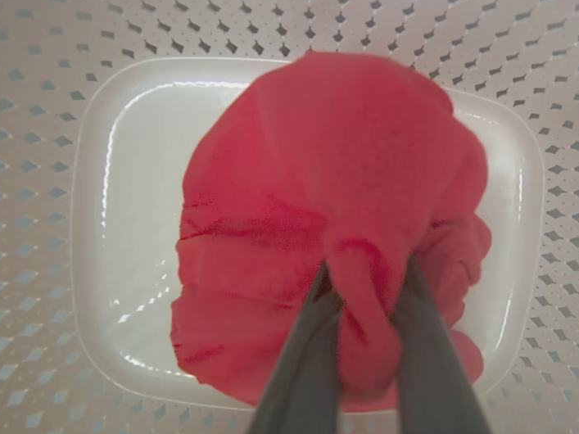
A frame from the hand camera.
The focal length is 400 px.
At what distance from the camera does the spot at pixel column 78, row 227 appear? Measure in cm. It's 23.3 centimetres away.
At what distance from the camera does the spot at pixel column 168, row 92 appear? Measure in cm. It's 24.0 centimetres away.
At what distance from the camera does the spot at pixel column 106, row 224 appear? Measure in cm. It's 24.5 centimetres away.
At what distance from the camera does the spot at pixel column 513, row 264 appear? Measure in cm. It's 22.5 centimetres away.
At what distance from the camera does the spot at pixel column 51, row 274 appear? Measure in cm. It's 22.4 centimetres away.
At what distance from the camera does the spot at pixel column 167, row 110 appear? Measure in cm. It's 24.2 centimetres away.
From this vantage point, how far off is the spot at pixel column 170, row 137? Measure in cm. Its depth is about 24.3 centimetres.
